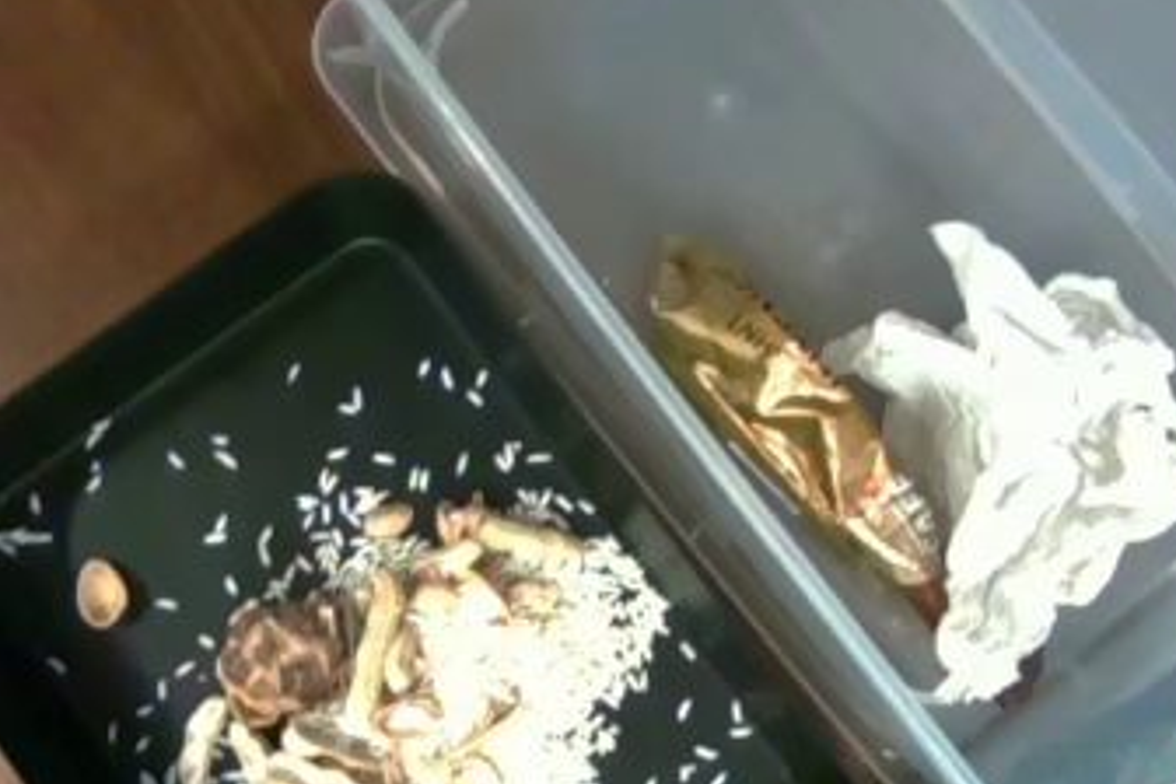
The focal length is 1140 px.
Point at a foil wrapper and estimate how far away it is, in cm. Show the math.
Location: (747, 369)
Edges: (658, 270), (944, 592)
Apparent size = sqrt((944 - 658)^2 + (592 - 270)^2) = 431 px
Physical size: about 12.3 cm
Distance = focal length * physical size / apparent size = 1140 * 12.3 / 431 = 32.5 cm
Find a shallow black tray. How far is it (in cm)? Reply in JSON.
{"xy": [334, 309], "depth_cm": 36.2}
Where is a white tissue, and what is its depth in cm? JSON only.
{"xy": [1065, 467], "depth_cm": 31.2}
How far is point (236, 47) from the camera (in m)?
0.37
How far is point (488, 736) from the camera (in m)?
0.35
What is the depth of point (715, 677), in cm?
35.4
